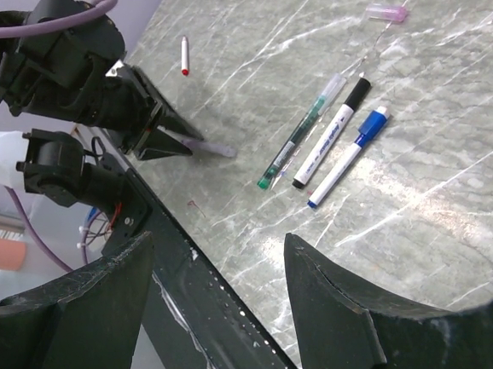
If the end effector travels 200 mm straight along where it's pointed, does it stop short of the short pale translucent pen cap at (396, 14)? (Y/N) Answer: Y
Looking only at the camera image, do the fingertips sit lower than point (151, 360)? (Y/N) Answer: N.
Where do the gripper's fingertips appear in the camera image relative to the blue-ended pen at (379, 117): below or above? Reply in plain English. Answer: In the camera image, the gripper's fingertips are below the blue-ended pen at (379, 117).
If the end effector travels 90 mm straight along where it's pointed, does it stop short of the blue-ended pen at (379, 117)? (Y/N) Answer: Y
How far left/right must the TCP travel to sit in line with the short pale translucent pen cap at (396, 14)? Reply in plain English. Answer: The TCP must translate sideways to align with the short pale translucent pen cap at (396, 14), by 169 mm right.
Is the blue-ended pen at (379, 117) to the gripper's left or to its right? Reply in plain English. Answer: To line up with the blue-ended pen at (379, 117), the gripper must shift right.
